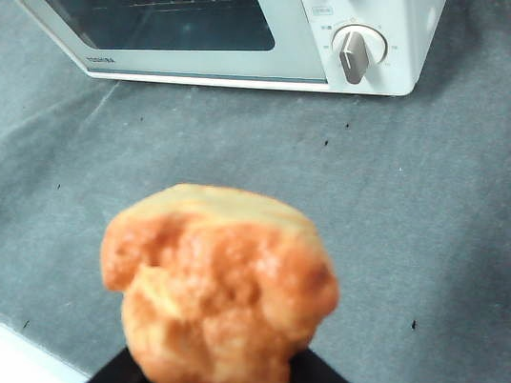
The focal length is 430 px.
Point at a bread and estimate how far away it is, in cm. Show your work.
Pixel: (221, 271)
Edge pixels: (102, 242), (306, 344)
Size in the image = √((306 − 102)² + (344 − 242)²) = 228 px
True size ≈ 4.5 cm
Depth = focal length × true size ÷ size in the image = 430 × 4.5 ÷ 228 = 8.5 cm
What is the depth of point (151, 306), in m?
0.08
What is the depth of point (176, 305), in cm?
7.8
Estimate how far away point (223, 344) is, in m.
0.08
